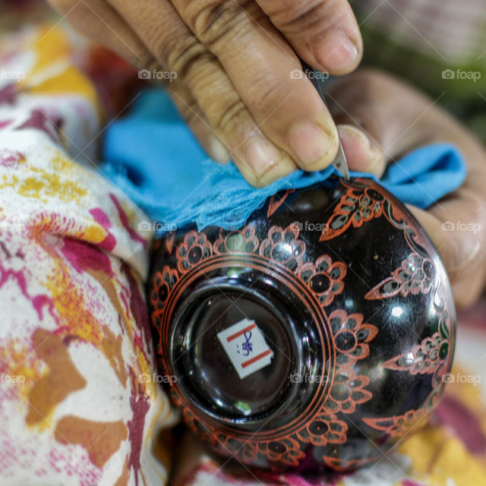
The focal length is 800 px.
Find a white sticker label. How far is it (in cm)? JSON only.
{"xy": [245, 347], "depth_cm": 26.0}
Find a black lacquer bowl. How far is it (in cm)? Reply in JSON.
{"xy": [305, 327], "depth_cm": 25.4}
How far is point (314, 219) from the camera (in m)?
0.262
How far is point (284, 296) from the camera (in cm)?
25.5
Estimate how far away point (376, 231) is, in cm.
26.4
